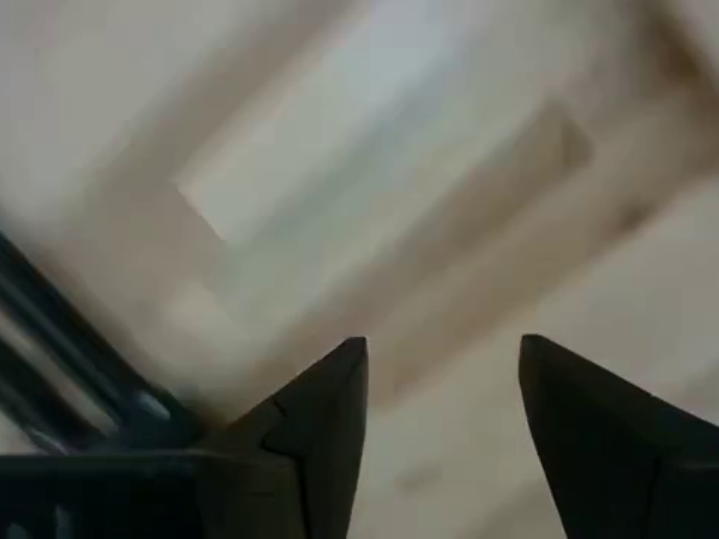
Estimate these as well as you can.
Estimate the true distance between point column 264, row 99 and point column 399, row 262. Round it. About 4 inches.
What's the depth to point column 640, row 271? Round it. About 10 inches.
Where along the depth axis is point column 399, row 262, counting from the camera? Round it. About 11 inches.
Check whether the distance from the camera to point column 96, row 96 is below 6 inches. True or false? False.
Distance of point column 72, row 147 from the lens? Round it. About 11 inches.
